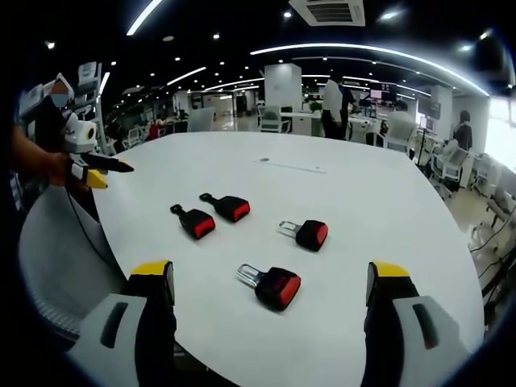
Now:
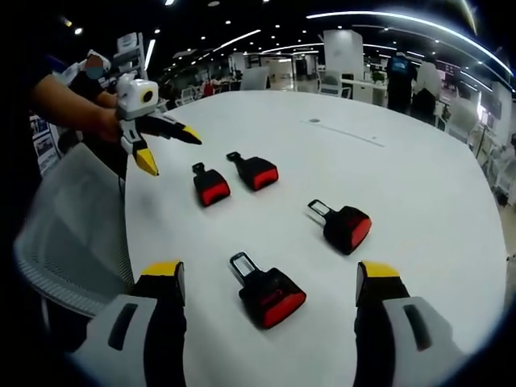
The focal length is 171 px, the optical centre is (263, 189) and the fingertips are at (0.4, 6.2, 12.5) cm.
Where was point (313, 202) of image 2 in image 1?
[282, 223]
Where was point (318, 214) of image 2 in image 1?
[288, 230]
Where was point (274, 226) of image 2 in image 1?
[258, 243]
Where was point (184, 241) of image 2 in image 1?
[189, 267]
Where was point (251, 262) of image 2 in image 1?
[254, 268]
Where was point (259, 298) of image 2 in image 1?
[273, 285]
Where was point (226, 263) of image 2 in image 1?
[233, 275]
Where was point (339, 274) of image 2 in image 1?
[316, 264]
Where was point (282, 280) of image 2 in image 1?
[283, 272]
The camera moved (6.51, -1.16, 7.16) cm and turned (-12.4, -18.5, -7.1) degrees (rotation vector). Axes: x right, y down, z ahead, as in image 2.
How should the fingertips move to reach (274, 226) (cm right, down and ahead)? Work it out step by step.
In image 1: (258, 243)
Lens distortion: small
Corrected for the turn = (258, 243) rotated by (12.4, 18.5, 7.1) degrees = (309, 208)
Disparity in x = 309 − 274 = 35 px
Pixels from centre = 309 − 263 = 46 px
Depth = (focal length × move right − pixels from centre × move ahead) / disparity = (171 × 6.51 − 46 × 7.16) / 35 = (1113.21 − 329.36) / 35 = 783.85 / 35 = 22.4 cm
Right of the camera = (x − centre x) × depth / focal length = (274 − 263) × 22.4 / 171 = 1.4 cm
Down from the camera = (y − centre y) × depth / focal length = (226 − 189) × 22.4 / 171 = 4.8 cm
From the fingertips = (right, down, depth) − fingertips = (1.4, 4.8, 22.4) − (0.4, 6.2, 12.5) = (1.0, -1.4, 9.9) cm
Between the fingers? no
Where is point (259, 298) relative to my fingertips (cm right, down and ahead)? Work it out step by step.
In image 1: (273, 285)
Lens distortion: significant, but it mostly cancels in the depth
Corrected for the turn = (273, 285) rotated by (12.4, 18.5, 7.1) degrees = (318, 249)
Disparity in x = 318 − 259 = 59 px
Pixels from centre = 318 − 263 = 55 px
Depth = (focal length × move right − pixels from centre × move ahead) / disparity = (171 × 6.51 − 55 × 7.16) / 59 = (1113.21 − 393.8) / 59 = 719.41 / 59 = 12.2 cm
Right of the camera ≈ -0.3 cm
Down from the camera ≈ 9.2 cm
From the fingertips = (right, down, depth) − fingertips = (-0.3, 9.2, 12.2) − (0.4, 6.2, 12.5) = (-0.7, 3.0, -0.3) cm
Between the fingers? no
